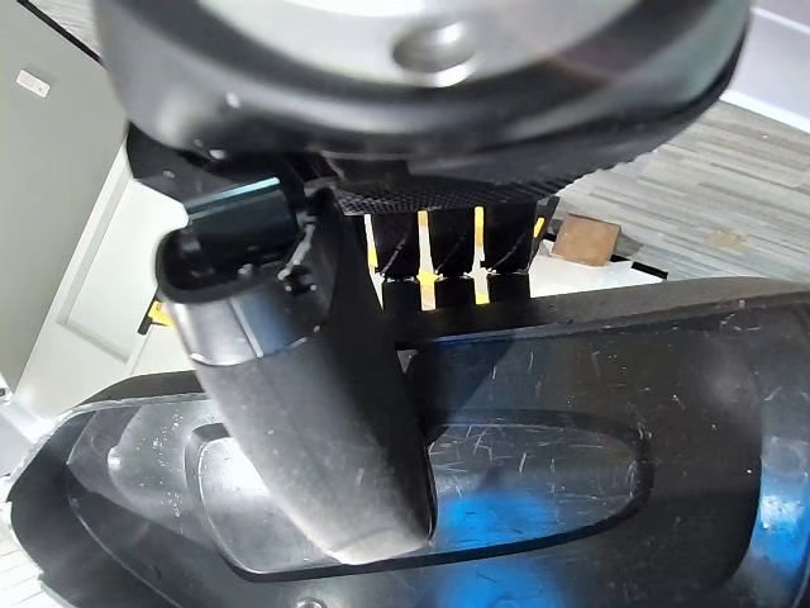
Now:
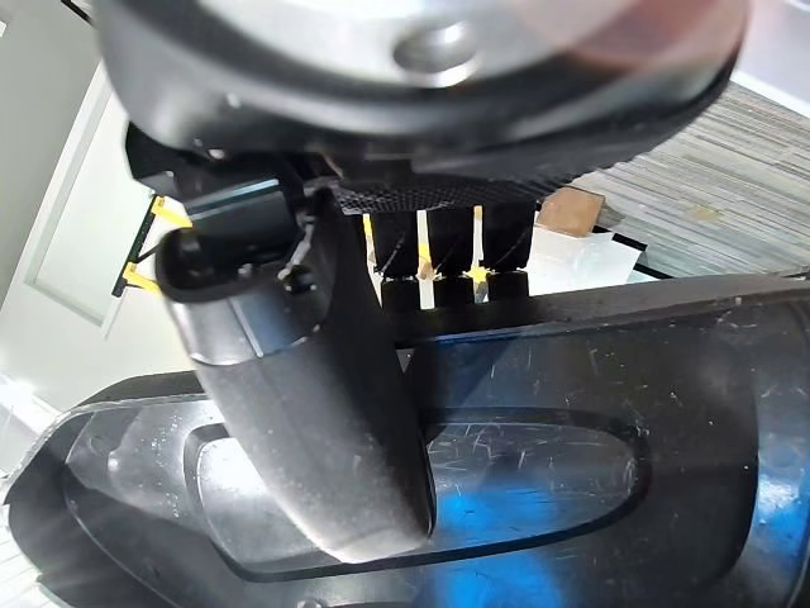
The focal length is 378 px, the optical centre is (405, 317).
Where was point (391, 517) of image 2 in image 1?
moved
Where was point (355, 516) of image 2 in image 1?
moved
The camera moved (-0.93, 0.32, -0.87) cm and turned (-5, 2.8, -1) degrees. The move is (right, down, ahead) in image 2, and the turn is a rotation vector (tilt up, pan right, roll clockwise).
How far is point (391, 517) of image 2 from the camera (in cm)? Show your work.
Same point in image 1: it moved, so can't triangulate
Estimated depth ≈ 8.4 cm
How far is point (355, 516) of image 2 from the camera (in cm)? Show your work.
Same point in image 1: it moved, so can't triangulate
Estimated depth ≈ 8.0 cm
